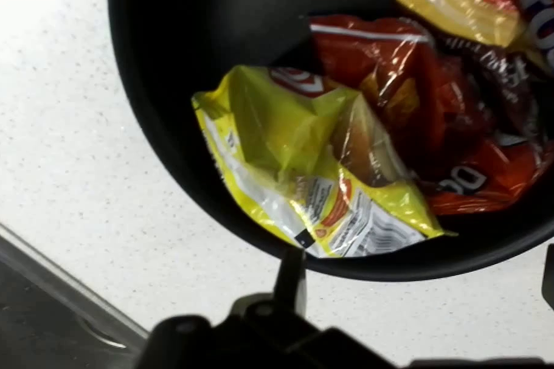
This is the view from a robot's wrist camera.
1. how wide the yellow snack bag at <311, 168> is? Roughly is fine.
3 in
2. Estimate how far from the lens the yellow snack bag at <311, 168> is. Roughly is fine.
9 in
